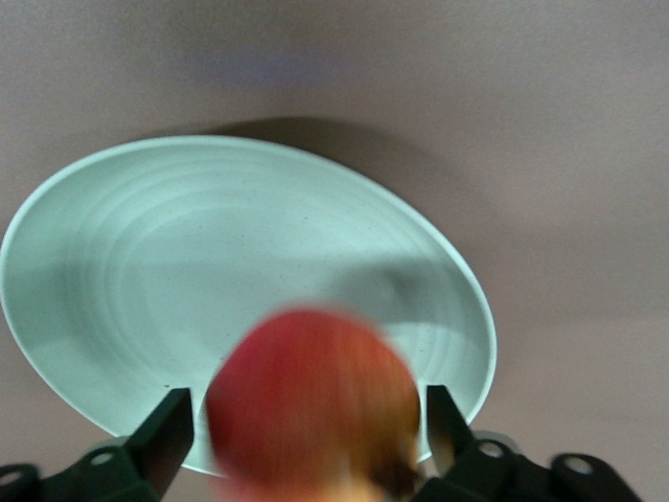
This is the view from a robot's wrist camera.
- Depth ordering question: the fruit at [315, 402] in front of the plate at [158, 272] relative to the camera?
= Yep.
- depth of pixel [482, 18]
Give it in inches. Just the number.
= 5
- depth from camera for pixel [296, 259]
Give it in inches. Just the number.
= 7
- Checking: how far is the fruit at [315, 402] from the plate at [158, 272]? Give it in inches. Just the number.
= 4
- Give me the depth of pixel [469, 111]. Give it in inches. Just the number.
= 6
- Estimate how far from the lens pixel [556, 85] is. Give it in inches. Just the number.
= 5
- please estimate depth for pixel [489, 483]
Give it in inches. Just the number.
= 4
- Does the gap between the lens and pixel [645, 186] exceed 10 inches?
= Nope.
